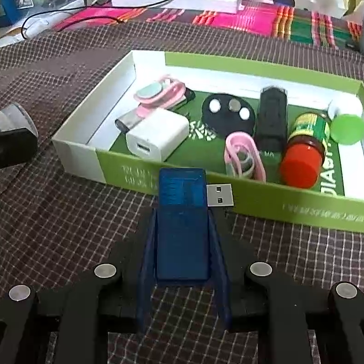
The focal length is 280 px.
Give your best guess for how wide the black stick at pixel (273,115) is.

2.5 cm

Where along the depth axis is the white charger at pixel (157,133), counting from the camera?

20.6 cm

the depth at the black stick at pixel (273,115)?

21.6 cm

